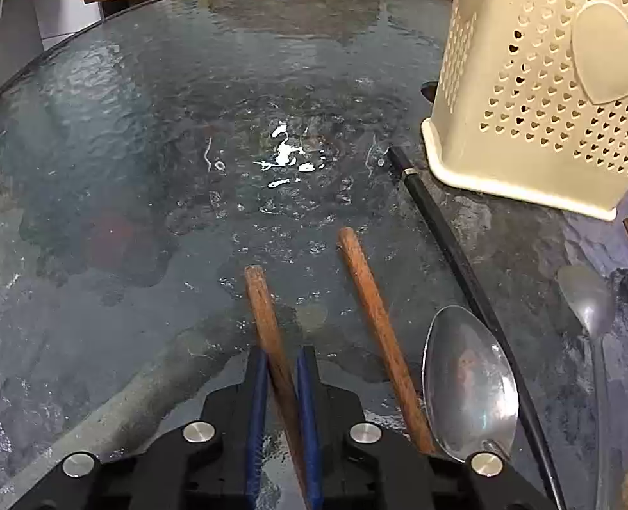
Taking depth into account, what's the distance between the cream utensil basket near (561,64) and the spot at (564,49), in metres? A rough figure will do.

0.01 meters

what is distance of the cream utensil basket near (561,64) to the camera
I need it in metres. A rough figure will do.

0.13 meters

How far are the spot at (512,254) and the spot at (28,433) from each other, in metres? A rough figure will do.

0.22 meters

